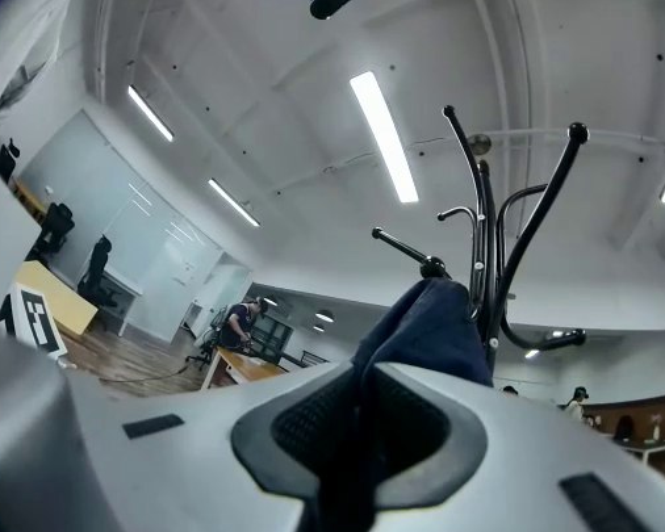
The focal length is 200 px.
Input: how far between the spot at pixel (339, 242) and the dark cloth at pixel (436, 323)
Answer in meters. Tell me briefly.
Output: My estimate is 3.91 meters.
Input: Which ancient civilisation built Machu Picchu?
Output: The Inca
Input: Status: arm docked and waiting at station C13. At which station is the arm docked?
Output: The arm is docked at station C13.
Input: Please tell me the depth of the dark cloth at pixel (436, 323) as seen from the camera. Answer in meters. Tell me briefly.
Output: Roughly 0.11 meters.
Input: I'm trying to figure out if the spot at pixel (281, 301) or the spot at pixel (283, 181) is closer to the camera. Which? Tell me briefly.
Output: Looks like the spot at pixel (283, 181).
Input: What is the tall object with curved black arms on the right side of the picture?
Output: A coat rack
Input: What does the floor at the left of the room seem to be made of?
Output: The floor seems to be made of wood or wood-look planks.
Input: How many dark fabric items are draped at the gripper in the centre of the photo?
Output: There is one dark fabric item.
